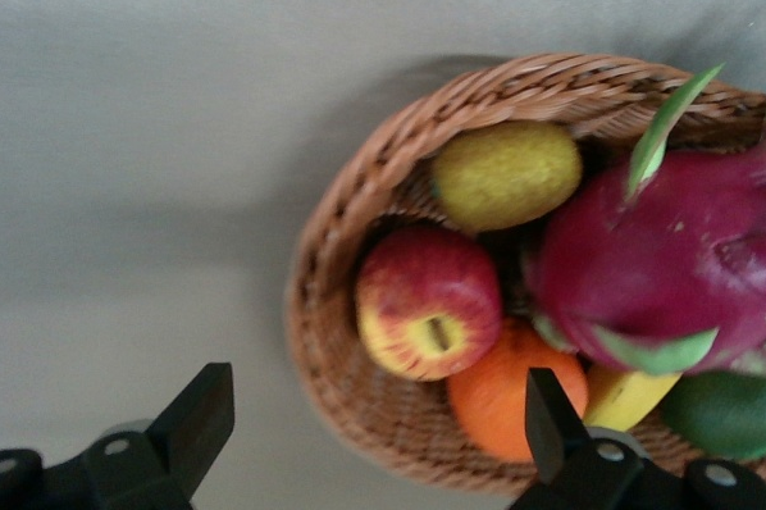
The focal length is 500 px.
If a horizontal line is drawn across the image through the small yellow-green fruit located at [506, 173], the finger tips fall below it.
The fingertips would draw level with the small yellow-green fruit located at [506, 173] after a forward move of 4.8 centimeters.
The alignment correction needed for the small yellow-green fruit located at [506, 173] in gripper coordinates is 5.0 centimeters right and 7.3 centimeters up.
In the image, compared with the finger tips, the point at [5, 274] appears higher.
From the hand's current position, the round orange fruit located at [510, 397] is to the right.
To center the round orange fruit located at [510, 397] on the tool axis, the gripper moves 5.9 centimeters right and 3.7 centimeters down.
